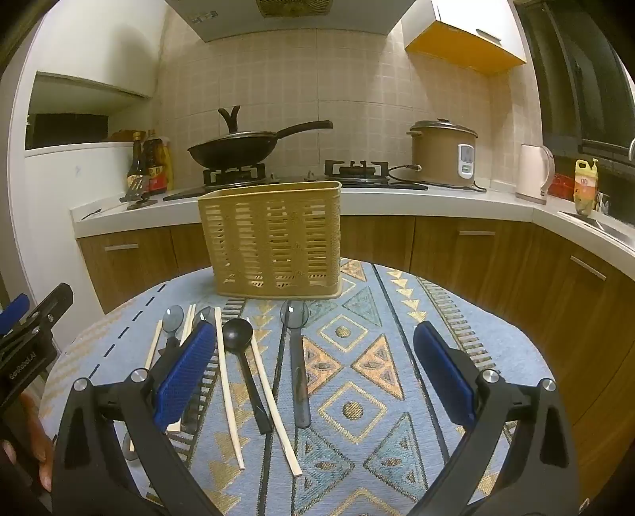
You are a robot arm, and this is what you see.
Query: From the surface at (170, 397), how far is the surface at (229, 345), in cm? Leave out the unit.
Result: 18.1
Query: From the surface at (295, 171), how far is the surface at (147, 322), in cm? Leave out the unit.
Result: 89.9
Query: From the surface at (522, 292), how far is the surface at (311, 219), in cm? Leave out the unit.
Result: 88.7
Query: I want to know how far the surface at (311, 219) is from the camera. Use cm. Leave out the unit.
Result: 27.8
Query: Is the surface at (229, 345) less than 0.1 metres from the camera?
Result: No
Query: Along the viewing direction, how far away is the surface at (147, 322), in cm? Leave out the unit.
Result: 27.3
